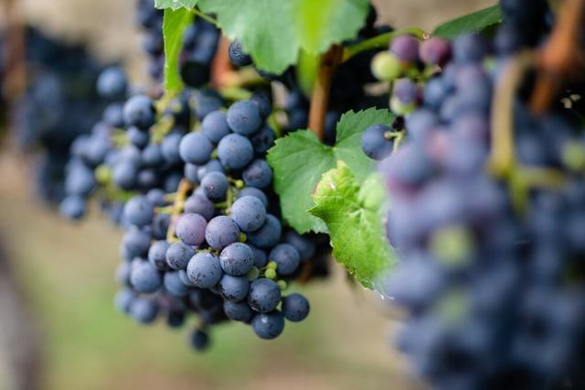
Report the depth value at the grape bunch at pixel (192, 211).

Maybe 41.5 cm.

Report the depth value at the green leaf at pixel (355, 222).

Maybe 38.6 cm.

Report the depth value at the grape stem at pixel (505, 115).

Maybe 29.4 cm.

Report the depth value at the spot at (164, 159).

Maybe 46.3 cm.

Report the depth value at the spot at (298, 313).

Maybe 41.8 cm.

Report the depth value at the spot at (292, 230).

Maybe 42.9 cm.

